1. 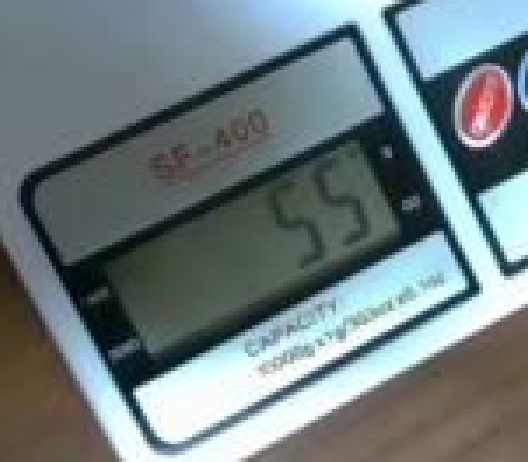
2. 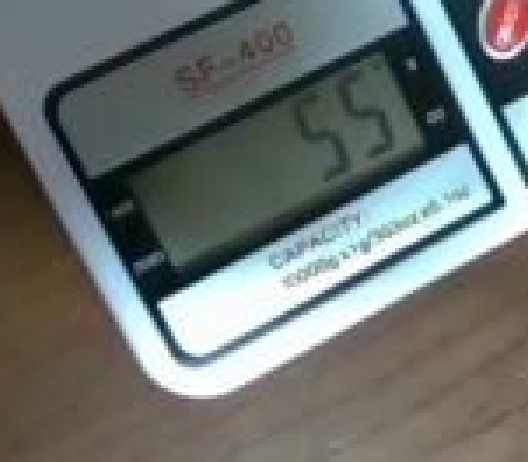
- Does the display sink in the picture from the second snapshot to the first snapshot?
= yes
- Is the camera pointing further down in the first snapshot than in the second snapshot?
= no
